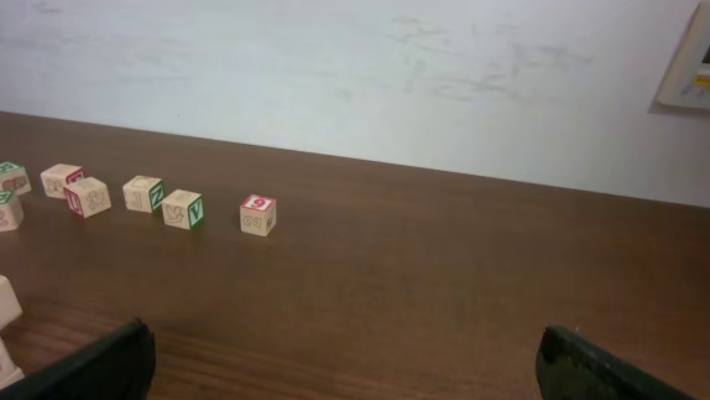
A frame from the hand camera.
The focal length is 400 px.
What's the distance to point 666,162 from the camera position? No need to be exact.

0.59 m

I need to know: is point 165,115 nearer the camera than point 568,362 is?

no

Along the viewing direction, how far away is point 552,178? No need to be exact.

0.62 m

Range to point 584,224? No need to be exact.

0.53 m

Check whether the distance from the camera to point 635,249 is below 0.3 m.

no

